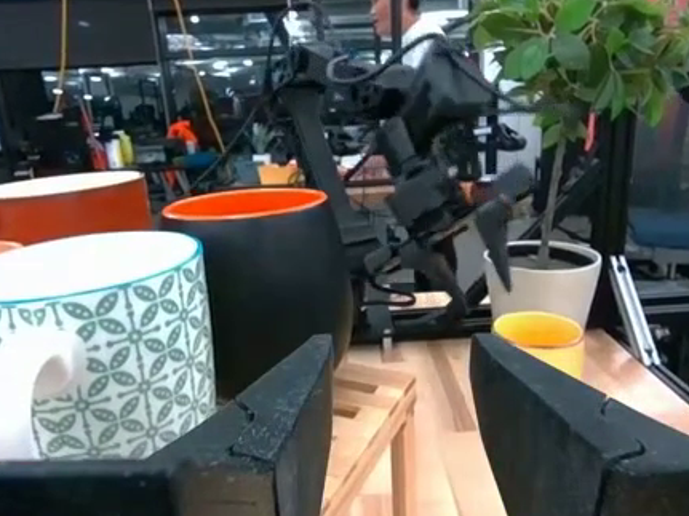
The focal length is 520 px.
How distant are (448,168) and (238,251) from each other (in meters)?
0.317

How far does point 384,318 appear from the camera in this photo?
0.741 m

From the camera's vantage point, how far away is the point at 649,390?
585 millimetres

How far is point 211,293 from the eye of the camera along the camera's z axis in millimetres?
232

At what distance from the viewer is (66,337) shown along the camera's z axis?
147 millimetres

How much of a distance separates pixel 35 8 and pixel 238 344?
18.119 feet

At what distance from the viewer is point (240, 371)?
251 millimetres

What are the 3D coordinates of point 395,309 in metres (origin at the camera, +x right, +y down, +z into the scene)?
(0.079, 0.079, 0.801)

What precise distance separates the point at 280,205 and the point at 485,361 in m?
0.211

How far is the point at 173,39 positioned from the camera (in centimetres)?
467.0

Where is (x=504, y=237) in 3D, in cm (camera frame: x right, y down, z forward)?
(15.6, -2.0, 50.2)

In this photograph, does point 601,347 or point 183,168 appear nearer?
point 601,347

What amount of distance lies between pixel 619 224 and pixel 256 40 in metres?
4.638

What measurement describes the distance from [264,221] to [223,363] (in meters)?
0.071

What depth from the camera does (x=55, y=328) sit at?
0.145 meters

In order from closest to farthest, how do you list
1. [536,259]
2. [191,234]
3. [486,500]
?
[191,234] < [486,500] < [536,259]

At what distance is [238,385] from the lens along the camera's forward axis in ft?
0.841

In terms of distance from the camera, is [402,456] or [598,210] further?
[598,210]

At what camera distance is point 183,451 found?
6.1 cm

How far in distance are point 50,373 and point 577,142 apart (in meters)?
0.696

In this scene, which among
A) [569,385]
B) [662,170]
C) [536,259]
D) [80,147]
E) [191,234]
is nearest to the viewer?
[569,385]

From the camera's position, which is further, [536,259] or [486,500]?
[536,259]

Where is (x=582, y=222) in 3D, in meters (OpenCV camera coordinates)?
(0.329, -0.049, 0.706)
